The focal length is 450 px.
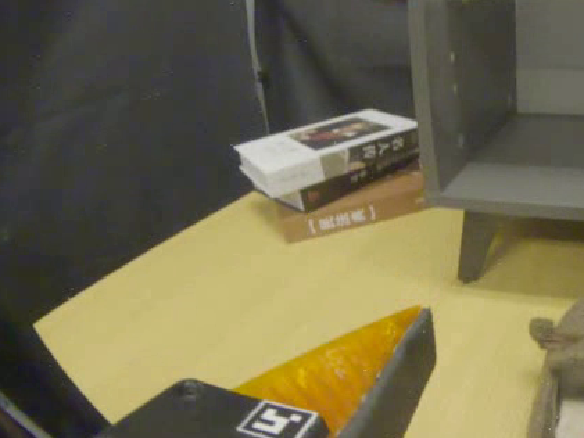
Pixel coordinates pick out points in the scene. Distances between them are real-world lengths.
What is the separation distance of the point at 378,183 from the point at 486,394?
40.8 cm

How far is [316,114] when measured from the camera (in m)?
1.02

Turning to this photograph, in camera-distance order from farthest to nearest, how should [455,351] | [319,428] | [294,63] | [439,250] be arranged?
[294,63] > [439,250] > [455,351] > [319,428]

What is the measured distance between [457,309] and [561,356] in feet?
0.55

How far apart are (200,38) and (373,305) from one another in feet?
2.67

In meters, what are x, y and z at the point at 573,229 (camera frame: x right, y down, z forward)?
(0.335, 0.023, 0.464)

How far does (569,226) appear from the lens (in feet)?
1.55

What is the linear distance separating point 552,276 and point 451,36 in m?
0.30

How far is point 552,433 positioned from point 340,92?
0.87m

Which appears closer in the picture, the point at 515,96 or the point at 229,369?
the point at 229,369

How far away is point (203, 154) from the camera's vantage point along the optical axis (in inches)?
42.25

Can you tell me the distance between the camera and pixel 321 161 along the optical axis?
60.5cm

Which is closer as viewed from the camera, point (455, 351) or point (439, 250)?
point (455, 351)

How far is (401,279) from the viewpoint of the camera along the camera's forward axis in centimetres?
49.6

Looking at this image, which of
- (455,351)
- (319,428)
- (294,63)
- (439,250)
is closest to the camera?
(319,428)

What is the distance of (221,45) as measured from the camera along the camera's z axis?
100.2 cm

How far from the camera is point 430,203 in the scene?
0.40 meters

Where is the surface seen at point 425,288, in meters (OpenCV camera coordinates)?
(0.138, 0.087, 0.467)

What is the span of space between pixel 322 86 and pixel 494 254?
2.170 ft

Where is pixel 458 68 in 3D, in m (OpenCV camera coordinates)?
(0.154, -0.166, 0.383)

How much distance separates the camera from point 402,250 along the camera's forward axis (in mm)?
550

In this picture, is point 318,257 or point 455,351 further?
point 318,257

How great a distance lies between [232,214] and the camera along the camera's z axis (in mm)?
761
